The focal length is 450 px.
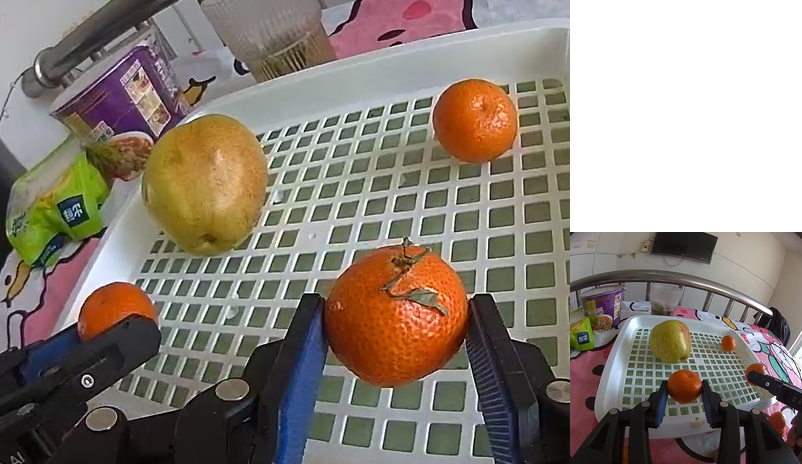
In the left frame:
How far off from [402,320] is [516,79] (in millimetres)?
190

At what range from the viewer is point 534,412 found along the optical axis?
0.220ft

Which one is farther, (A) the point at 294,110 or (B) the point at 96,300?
(A) the point at 294,110

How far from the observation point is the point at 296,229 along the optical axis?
23.4 centimetres

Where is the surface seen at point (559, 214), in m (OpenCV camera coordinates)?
(0.109, -0.005, 0.154)

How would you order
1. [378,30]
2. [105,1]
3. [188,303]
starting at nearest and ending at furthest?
[188,303], [378,30], [105,1]

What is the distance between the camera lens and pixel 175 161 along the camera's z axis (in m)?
0.215

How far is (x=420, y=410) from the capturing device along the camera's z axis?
0.140 m

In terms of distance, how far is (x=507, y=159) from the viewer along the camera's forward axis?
0.187 meters

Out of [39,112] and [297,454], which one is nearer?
[297,454]

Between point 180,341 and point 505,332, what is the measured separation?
175mm

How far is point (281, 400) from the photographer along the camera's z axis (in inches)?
3.22

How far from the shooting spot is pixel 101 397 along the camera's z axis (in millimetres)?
228

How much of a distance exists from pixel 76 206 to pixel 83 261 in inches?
1.77

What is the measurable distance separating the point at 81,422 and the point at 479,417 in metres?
0.116

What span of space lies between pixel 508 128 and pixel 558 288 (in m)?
0.075

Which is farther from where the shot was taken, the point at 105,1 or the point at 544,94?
the point at 105,1

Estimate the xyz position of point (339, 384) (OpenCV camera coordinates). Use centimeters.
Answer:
(1.8, 5.8, 16.3)

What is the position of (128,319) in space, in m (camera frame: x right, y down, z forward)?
(-0.062, 0.034, 0.165)

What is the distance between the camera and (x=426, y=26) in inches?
13.25

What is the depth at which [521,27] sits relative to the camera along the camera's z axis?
8.21 inches

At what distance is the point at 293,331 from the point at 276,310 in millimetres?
103

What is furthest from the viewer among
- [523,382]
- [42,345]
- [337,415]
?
[42,345]
